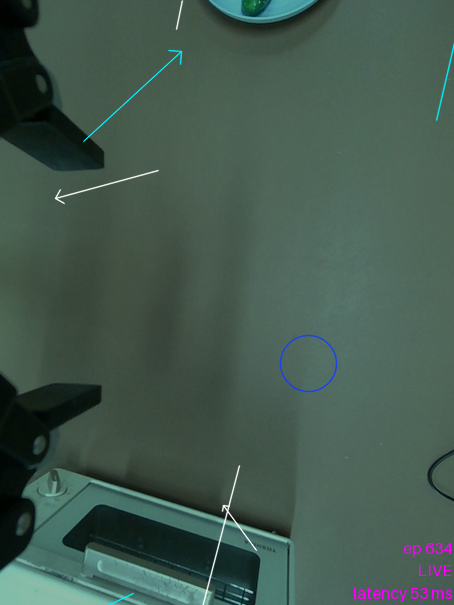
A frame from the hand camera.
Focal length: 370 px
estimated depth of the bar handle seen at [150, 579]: 34.5 cm
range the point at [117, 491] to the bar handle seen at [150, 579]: 19.8 cm
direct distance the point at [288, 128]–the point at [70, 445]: 58.0 cm
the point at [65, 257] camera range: 57.1 cm
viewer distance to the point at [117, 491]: 52.4 cm
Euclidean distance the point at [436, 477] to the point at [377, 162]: 42.8 cm
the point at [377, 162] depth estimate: 48.8 cm
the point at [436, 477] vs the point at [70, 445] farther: the point at [70, 445]
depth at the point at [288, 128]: 50.9 cm
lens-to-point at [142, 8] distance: 54.6 cm
